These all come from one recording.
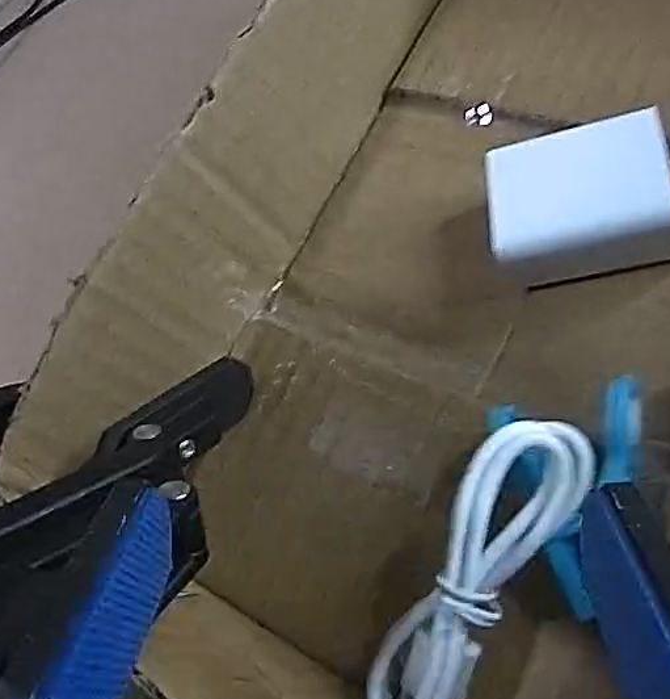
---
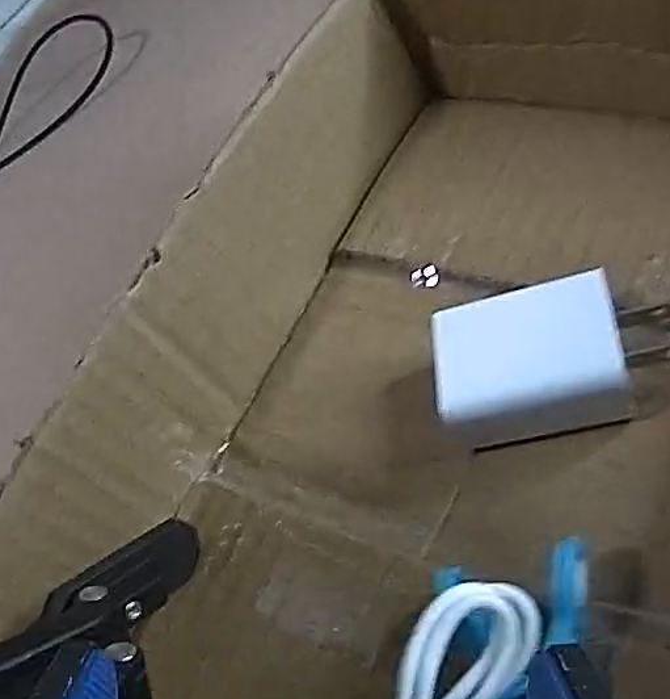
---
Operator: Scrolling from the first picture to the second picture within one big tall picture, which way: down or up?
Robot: up
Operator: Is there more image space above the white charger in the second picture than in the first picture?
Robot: yes
